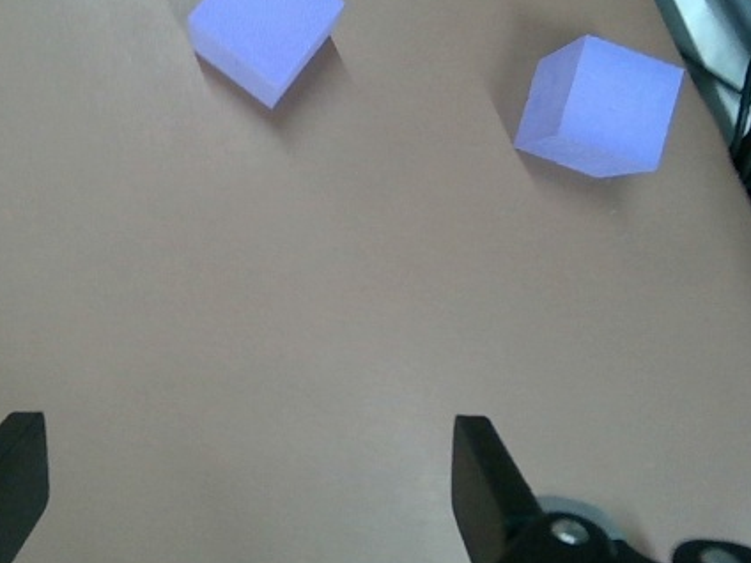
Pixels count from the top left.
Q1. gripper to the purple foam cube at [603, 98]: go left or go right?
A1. right

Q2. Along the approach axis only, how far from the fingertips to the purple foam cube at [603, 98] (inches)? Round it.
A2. 9

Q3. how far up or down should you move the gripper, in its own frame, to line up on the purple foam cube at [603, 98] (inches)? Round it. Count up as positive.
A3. 4

